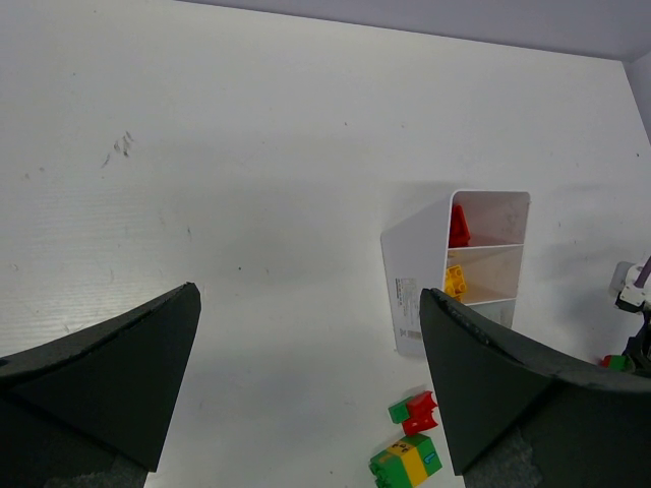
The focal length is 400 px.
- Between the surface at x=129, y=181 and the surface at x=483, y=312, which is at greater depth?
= surface at x=483, y=312
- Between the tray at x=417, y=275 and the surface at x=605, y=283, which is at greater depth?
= surface at x=605, y=283
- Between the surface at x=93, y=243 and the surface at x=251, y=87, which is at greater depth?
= surface at x=251, y=87
